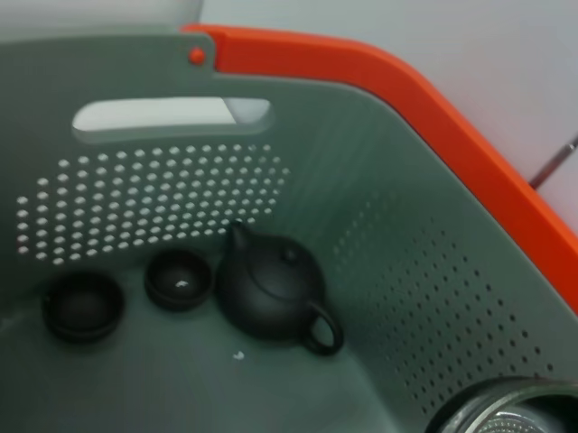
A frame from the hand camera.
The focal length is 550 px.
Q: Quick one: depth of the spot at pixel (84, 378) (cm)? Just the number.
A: 32.3
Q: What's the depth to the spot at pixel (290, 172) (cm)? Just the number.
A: 36.9
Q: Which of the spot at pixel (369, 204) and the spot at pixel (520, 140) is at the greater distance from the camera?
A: spot at pixel (369, 204)
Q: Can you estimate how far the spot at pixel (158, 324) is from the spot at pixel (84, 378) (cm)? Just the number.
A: 5.6
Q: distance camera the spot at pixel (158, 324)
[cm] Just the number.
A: 36.2
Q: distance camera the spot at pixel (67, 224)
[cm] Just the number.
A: 31.6
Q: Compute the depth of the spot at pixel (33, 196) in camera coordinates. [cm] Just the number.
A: 28.9
